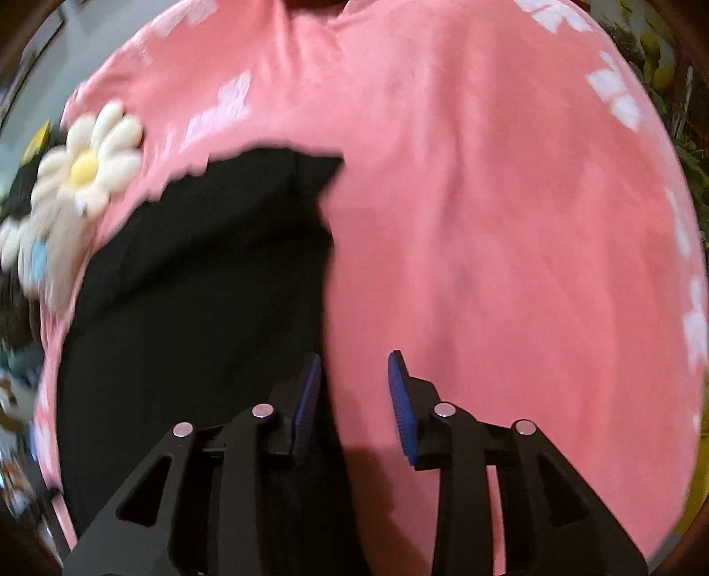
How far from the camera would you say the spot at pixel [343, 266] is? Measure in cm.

18.2

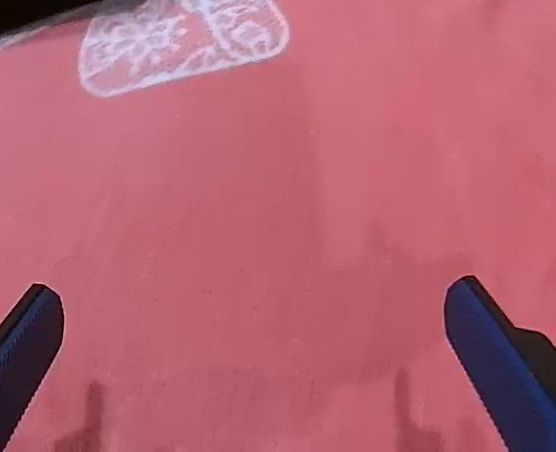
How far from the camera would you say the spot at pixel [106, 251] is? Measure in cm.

17.7

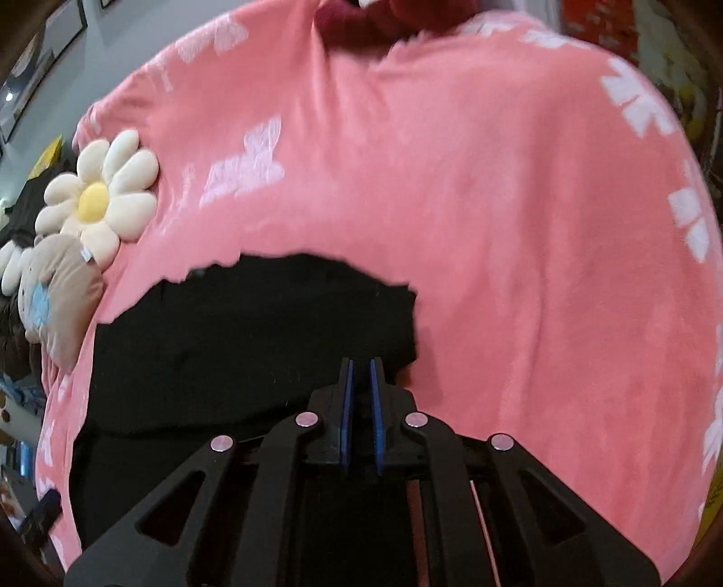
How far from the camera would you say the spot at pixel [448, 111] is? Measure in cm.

29.2

